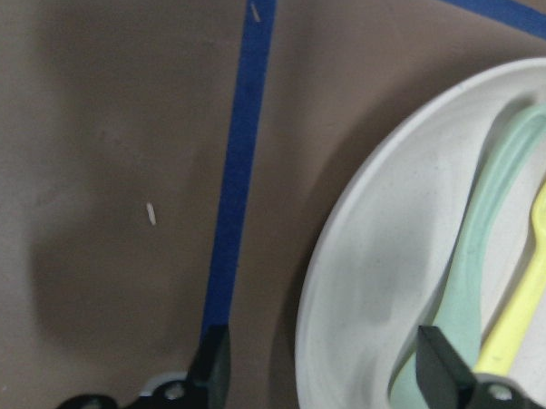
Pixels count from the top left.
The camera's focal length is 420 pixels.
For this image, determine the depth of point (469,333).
About 19.7 cm
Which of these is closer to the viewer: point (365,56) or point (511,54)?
Point (365,56)
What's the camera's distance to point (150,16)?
About 13.2 cm
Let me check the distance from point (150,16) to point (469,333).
About 18.8 cm
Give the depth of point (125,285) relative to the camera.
About 15.1 cm
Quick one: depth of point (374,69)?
About 16.4 cm
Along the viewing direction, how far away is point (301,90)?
About 15.5 cm
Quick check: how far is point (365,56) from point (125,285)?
About 12.2 cm
